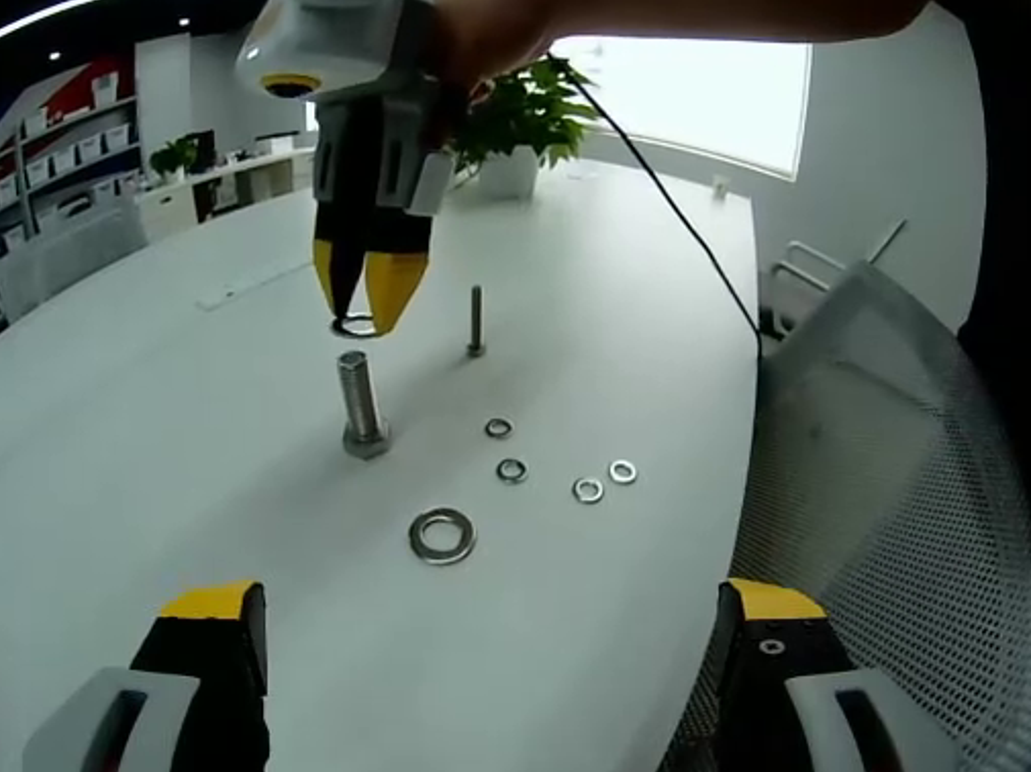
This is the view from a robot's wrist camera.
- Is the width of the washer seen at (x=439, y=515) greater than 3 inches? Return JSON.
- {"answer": false}
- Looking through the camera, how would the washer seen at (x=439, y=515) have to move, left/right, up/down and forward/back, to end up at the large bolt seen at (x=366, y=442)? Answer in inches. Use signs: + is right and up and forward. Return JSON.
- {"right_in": -1.9, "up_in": 1.5, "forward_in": 1.3}
